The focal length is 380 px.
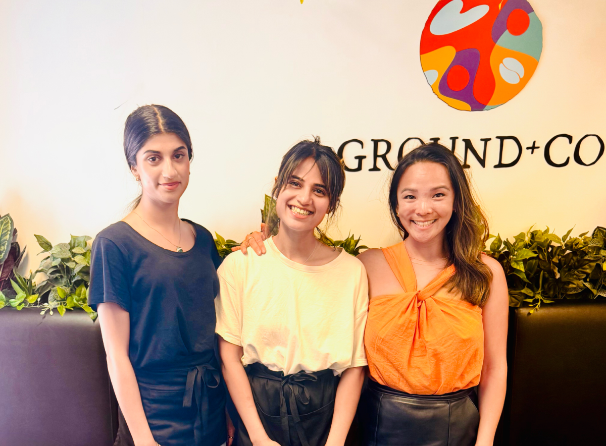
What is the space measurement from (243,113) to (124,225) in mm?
844

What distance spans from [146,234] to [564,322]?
1750mm

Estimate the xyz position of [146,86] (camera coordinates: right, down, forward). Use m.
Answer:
(-0.72, -0.63, 1.77)

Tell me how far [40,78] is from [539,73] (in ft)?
7.77

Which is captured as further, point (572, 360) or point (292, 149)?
point (572, 360)

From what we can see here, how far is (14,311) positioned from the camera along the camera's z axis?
1.63m

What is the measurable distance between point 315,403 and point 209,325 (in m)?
0.45

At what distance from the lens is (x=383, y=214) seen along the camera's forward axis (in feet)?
6.22

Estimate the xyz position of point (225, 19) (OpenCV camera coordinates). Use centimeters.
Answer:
(-35, -93, 175)

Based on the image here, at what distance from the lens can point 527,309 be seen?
1666 mm

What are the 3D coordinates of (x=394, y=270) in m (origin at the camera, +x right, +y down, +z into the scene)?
(0.34, 0.18, 1.45)

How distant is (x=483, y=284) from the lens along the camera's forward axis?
1.40 metres

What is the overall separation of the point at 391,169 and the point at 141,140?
1.13 m

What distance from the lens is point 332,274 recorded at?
1349 millimetres

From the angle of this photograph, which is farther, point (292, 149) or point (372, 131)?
point (372, 131)

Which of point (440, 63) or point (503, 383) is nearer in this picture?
point (503, 383)

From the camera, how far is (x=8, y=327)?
161cm

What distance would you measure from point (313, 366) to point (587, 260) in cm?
137

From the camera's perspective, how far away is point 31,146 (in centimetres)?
181

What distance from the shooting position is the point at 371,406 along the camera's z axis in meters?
1.41

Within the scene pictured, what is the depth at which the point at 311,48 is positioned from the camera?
1.78 meters
